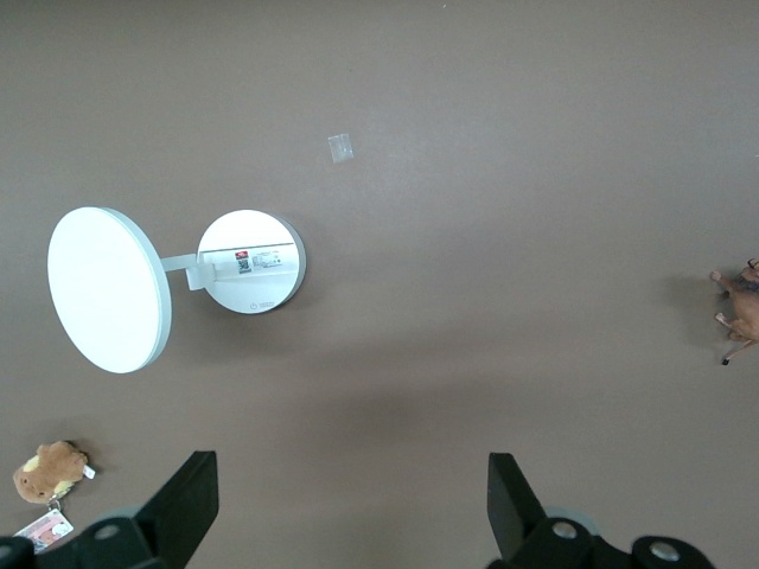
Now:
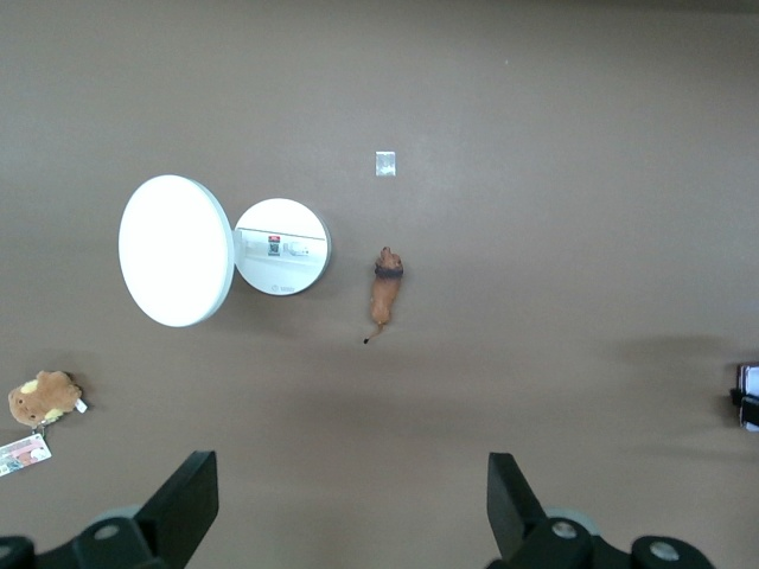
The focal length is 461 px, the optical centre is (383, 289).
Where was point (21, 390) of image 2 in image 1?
[24, 469]
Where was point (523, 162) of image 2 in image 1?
[487, 110]
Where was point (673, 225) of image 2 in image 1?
[668, 139]
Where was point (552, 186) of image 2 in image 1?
[524, 128]
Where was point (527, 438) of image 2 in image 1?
[560, 405]
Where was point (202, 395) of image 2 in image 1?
[208, 434]
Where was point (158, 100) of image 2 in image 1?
[91, 139]
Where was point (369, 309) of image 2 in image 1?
[359, 306]
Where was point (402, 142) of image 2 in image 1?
[353, 121]
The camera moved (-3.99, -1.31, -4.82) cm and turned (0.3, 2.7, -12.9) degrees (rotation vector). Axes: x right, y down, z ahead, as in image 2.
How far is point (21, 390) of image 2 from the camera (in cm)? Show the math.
In image 1: (24, 469)
Lens distortion: small
With the camera's turn undone = (24, 469) rotated by (-0.3, -2.7, 12.9) degrees = (-46, 388)
Disparity in x = -46 - 21 = -67 px
Pixels from centre = -46 - 383 = -429 px
Depth = (focal length * move right - pixels from centre * move ahead) / disparity = (461 * (-3.99) - (-429) * (-4.82)) / (-67) = (-1839.39 - 2067.78) / (-67) = -3907.17 / (-67) = 58.3 cm
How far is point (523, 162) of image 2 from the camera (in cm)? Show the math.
In image 1: (487, 110)
Lens distortion: small
With the camera's turn undone = (487, 110) rotated by (-0.3, -2.7, 12.9) degrees = (501, 140)
Disparity in x = 501 - 523 = -22 px
Pixels from centre = 501 - 383 = 118 px
Depth = (focal length * move right - pixels from centre * move ahead) / disparity = (461 * (-3.99) - 118 * (-4.82)) / (-22) = (-1839.39 - (-568.76)) / (-22) = -1270.63 / (-22) = 57.8 cm
